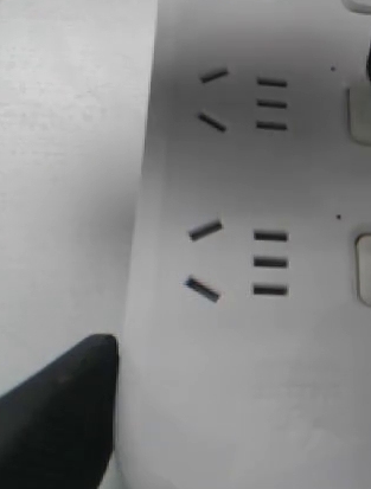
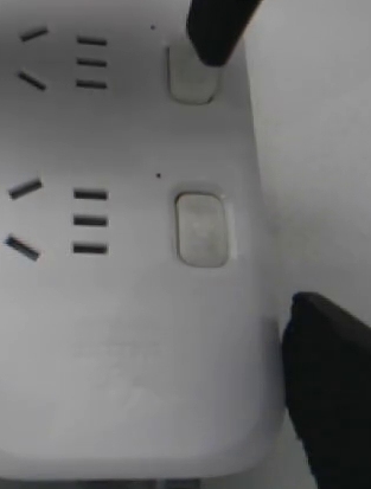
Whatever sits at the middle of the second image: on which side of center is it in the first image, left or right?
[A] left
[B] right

B

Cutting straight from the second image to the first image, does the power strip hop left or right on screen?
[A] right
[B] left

A

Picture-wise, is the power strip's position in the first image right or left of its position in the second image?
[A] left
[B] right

B

